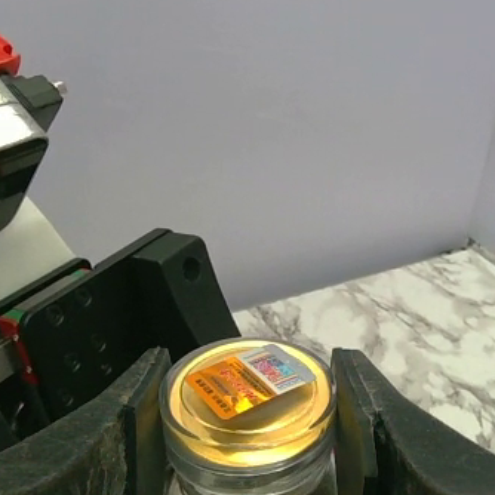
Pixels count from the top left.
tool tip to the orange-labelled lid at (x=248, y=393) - 2 centimeters
